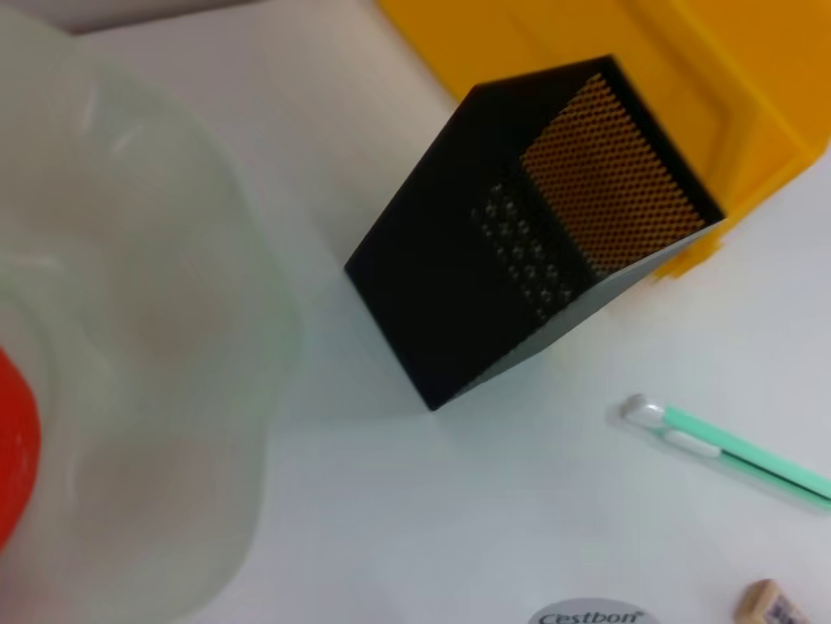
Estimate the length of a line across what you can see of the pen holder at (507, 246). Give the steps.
Real size ≈ 12.8 cm
Opposite edges: (373, 315), (651, 116)
Size in pixels = √((651 − 373)² + (315 − 116)²) = 342 px
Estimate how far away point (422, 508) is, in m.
0.29
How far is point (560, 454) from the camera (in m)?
0.33
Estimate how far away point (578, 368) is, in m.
0.36
